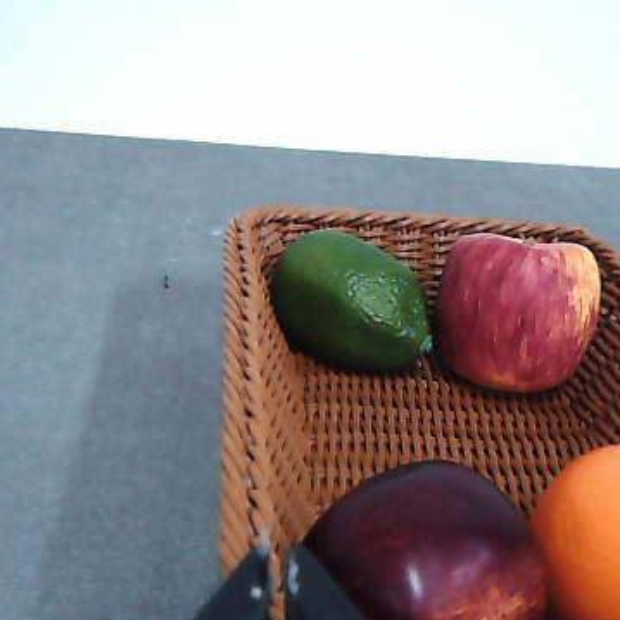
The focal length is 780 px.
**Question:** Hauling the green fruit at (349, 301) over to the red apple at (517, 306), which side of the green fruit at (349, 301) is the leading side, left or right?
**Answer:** Right

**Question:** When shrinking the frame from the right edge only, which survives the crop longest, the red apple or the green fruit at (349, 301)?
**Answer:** The green fruit

